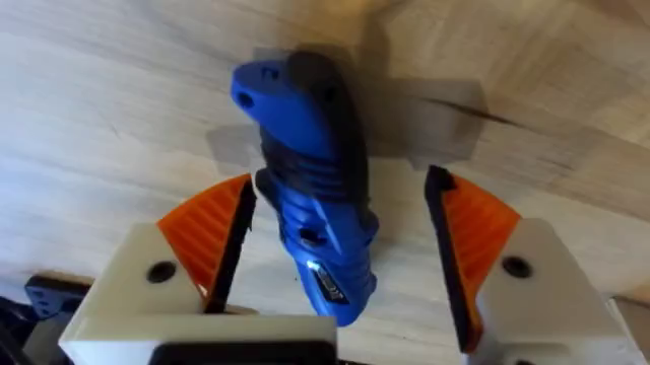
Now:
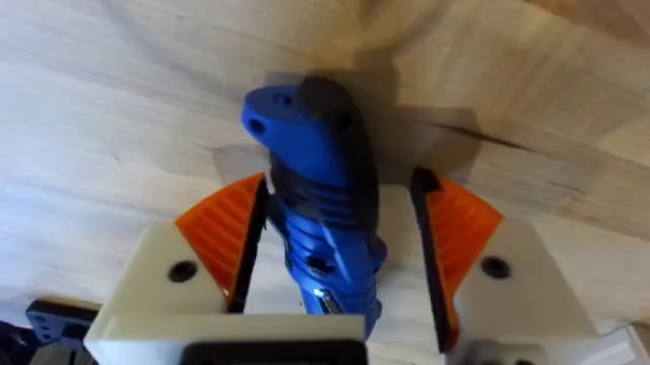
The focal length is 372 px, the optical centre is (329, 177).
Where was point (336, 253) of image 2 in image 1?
[327, 226]
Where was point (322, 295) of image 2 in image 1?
[315, 267]
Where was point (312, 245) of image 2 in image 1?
[304, 218]
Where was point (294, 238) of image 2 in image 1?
[286, 211]
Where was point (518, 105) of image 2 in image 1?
[510, 81]
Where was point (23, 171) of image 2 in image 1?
[21, 145]
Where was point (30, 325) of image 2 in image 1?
[29, 301]
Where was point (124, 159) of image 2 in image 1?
[122, 133]
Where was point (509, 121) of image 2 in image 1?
[501, 96]
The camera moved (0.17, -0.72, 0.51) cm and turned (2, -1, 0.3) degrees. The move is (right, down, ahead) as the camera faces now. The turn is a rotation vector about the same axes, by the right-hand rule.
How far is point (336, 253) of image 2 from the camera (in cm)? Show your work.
Match in image 1: (327, 226)
Lens distortion: small
Without the rotation = (327, 226) rotated by (-2, 1, -0.3) degrees = (334, 239)
Disparity in y = 239 - 253 = -14 px
Pixels from centre = 239 - 177 = 62 px
Depth = (focal length × move down - pixels from centre × move ahead) / disparity = (372 × (-0.72) - 62 × 0.51) / (-14) = (-267.84 - 31.62) / (-14) = -299.46 / (-14) = 21.4 cm
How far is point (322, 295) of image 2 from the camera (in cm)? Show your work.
Match in image 1: (315, 267)
Lens distortion: small
Without the rotation = (315, 267) rotated by (-2, 1, -0.3) degrees = (322, 281)
Disparity in y = 281 - 295 = -14 px
Pixels from centre = 281 - 177 = 104 px
Depth = (focal length × move down - pixels from centre × move ahead) / disparity = (372 × (-0.72) - 104 × 0.51) / (-14) = (-267.84 - 53.04) / (-14) = -320.88 / (-14) = 22.9 cm
